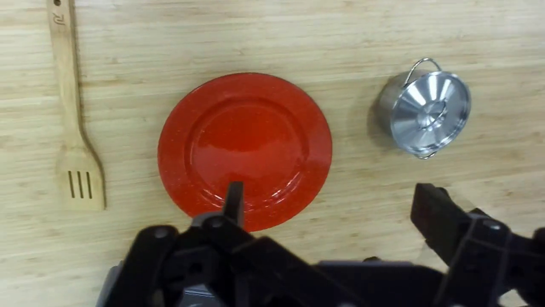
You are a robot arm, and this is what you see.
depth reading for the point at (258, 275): 3.4 in
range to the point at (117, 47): 15.4 in
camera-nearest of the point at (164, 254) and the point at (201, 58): the point at (164, 254)
